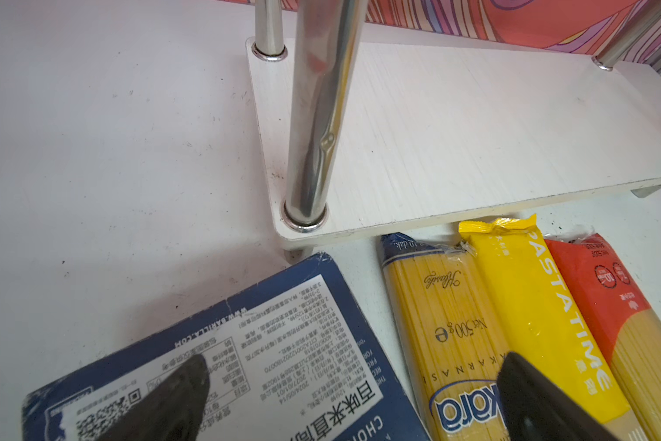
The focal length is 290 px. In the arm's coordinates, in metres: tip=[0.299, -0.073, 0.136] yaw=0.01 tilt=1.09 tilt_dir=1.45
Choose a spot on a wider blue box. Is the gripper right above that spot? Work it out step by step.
Wider blue box: pixel (310, 406)
Spot straight below the gripper: (323, 389)
Error right in the picture ≈ -0.006 m
Error up in the picture ≈ -0.006 m
Picture right, in the arm's axes = (cos(yaw), sin(yaw)) = (cos(0.01), sin(0.01)) = (1.000, 0.010)
Picture up, in the arm's axes = (-sin(yaw), cos(yaw)) = (-0.010, 1.000)
Move = error right · picture right + error up · picture up = -0.006 · (1.000, 0.010) + (-0.006) · (-0.010, 1.000) = (-0.006, -0.006) m
Goal = tip + move = (0.299, -0.073) + (-0.006, -0.006) = (0.293, -0.079) m
Distance to move = √((-0.006)² + (-0.006)²) = 0.008 m
Lined up (within 0.02 m)? 0.008 < 0.02, so yes
